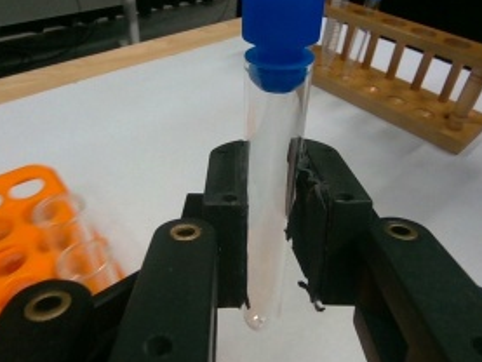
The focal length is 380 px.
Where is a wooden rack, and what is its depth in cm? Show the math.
Pixel: (439, 119)
Endpoints: (393, 122), (424, 26)
Size in pixels = sqrt((424 - 393)**2 + (122 - 26)**2) = 101 px
True size ~ 9.0 cm
Depth = focal length * true size / size in pixels = 380 * 9.0 / 101 = 33.9 cm
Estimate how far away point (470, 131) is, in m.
0.344
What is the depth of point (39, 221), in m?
0.193
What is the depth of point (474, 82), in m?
0.315
